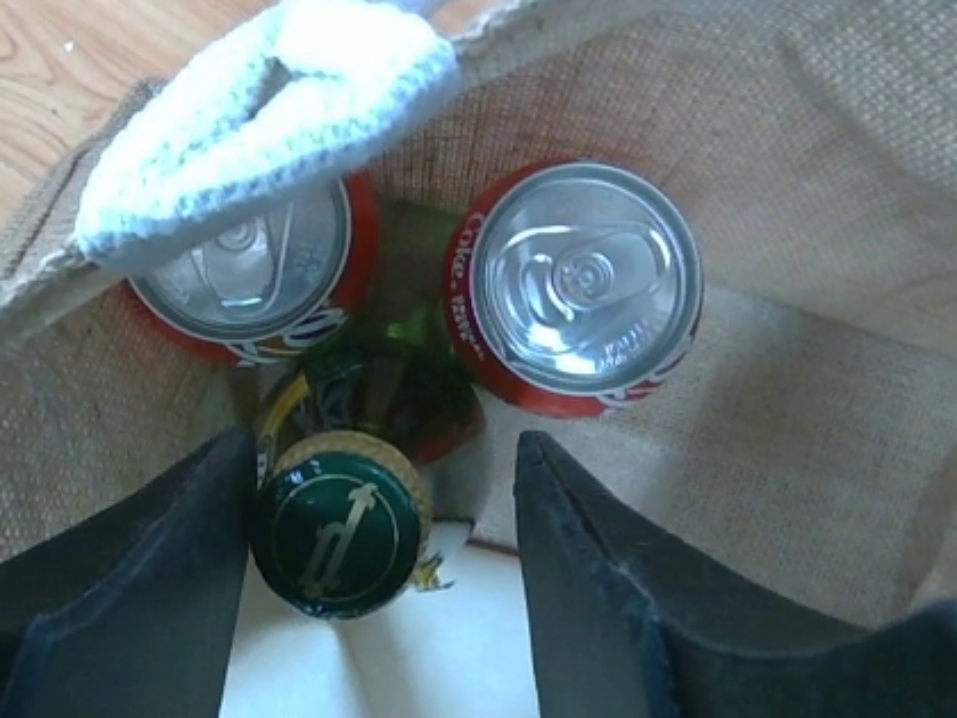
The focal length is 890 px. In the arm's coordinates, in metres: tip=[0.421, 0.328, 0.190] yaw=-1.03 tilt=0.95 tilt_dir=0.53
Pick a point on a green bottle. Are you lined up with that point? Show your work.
Green bottle: at (342, 520)
Where the gripper would land if lowered straight down: (383, 452)
Gap right in the picture ≈ -0.006 m
Gap up in the picture ≈ -0.009 m
Picture right, in the arm's axes = (cos(yaw), sin(yaw)) = (cos(-1.03), sin(-1.03)) = (0.515, -0.857)
Picture up, in the arm's axes = (-sin(yaw), cos(yaw)) = (0.857, 0.515)
Move = gap right × picture right + gap up × picture up = -0.006 × (0.515, -0.857) + (-0.009) × (0.857, 0.515) = (-0.011, 0.001) m
Goal = tip + move = (0.421, 0.328) + (-0.011, 0.001) = (0.410, 0.329) m
Distance to move = √((-0.011)² + 0.001²) = 0.011 m
Lined up (within 0.02 m)? 0.011 < 0.02, so yes
